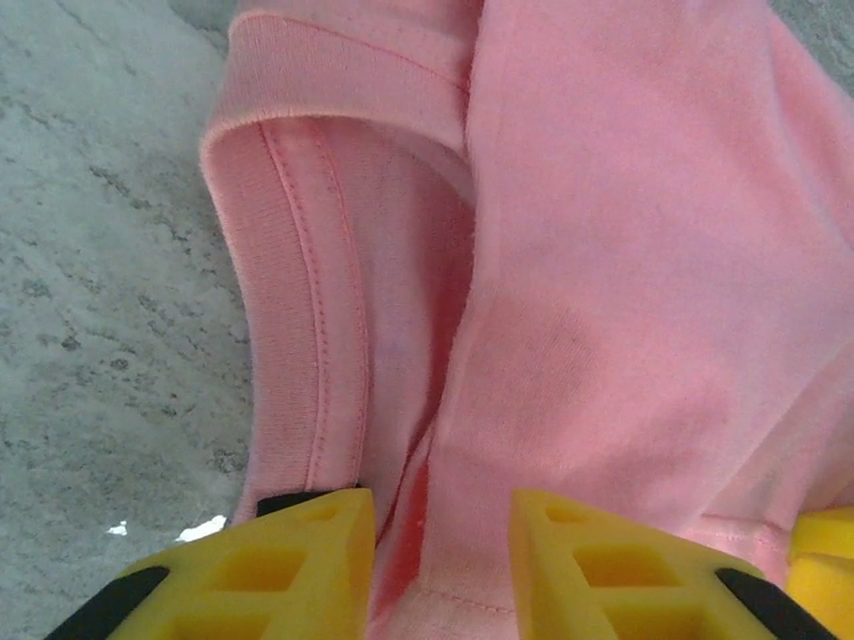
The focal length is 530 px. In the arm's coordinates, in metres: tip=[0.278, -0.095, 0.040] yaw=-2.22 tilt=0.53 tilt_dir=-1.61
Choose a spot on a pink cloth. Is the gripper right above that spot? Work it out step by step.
Pink cloth: pixel (541, 236)
Where the gripper would land: (402, 475)
Offset right in the picture ≈ 0.026 m
Offset up in the picture ≈ 0.050 m
Picture right, in the arm's axes = (cos(yaw), sin(yaw)) = (cos(-2.22), sin(-2.22)) = (-0.605, -0.797)
Picture up, in the arm's axes = (-sin(yaw), cos(yaw)) = (0.797, -0.605)
Move = offset right · picture right + offset up · picture up = 0.026 · (-0.605, -0.797) + 0.050 · (0.797, -0.605) = (0.024, -0.051) m
New position = tip + move = (0.278, -0.095) + (0.024, -0.051) = (0.302, -0.146) m
Length of the move = √(0.024² + (-0.051)²) = 0.056 m
Lined up (within 0.02 m)? 0.056 ≥ 0.02, so no
